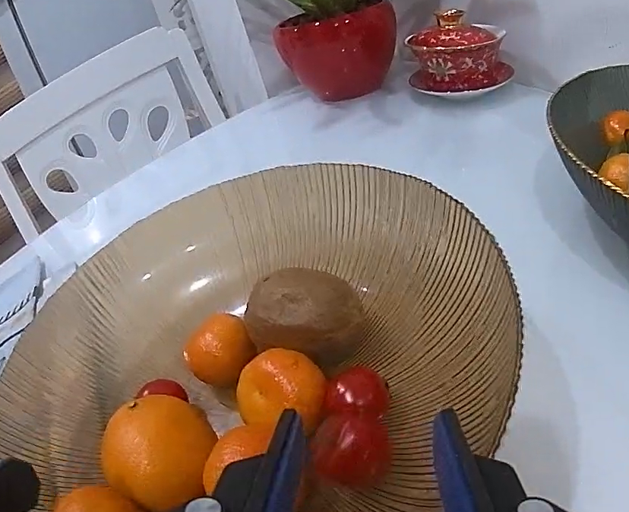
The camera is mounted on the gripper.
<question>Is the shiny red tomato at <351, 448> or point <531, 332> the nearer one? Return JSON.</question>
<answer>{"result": "shiny red tomato at <351, 448>"}</answer>
